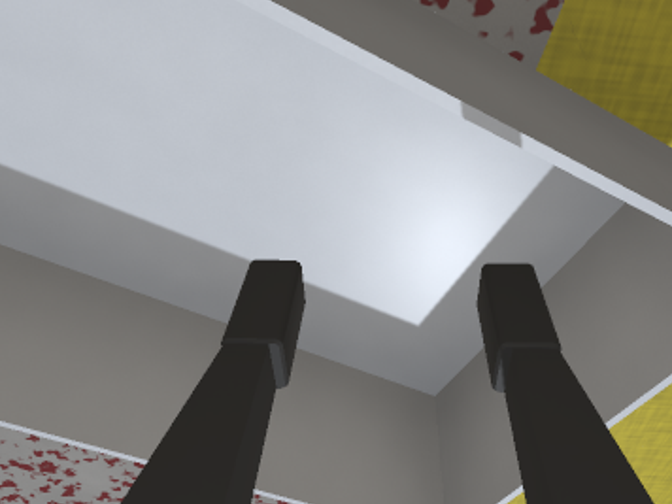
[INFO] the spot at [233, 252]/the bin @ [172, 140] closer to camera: bin @ [172, 140]
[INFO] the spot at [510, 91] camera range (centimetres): 10
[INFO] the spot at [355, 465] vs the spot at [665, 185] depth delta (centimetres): 9
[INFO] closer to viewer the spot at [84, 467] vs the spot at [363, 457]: spot at [363, 457]
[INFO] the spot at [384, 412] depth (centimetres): 21
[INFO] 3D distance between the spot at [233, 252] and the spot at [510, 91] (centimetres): 11
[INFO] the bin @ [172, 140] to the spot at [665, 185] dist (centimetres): 13
